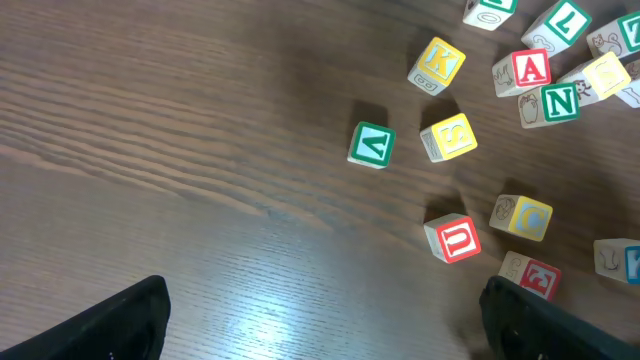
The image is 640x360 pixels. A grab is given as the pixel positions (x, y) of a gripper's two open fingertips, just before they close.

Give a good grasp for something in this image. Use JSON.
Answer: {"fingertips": [[417, 245], [475, 224]]}

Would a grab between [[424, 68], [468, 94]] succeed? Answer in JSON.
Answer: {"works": false, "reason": "finger_hits_object"}

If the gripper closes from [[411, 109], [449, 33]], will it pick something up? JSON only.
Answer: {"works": true}

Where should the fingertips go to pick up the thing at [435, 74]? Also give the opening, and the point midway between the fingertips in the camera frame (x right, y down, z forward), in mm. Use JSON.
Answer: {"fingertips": [[405, 55], [456, 88]], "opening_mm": 53, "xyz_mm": [94, -96, 282]}

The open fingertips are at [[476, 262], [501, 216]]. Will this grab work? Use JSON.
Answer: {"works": false, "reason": "finger_hits_object"}

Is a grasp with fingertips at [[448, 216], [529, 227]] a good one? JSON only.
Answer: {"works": false, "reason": "blocked"}

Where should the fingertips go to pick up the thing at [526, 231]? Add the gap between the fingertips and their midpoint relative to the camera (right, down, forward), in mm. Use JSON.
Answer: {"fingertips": [[505, 241], [522, 191]], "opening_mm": 46, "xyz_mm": [166, 31, 281]}

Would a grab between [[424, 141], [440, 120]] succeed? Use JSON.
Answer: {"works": false, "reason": "too_narrow"}

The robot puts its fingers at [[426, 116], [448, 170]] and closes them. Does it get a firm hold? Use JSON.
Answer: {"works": true}

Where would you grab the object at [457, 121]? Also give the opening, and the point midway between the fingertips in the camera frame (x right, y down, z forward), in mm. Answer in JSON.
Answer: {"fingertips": [[426, 109], [462, 171]], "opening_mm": 62, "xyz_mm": [106, -36, 281]}

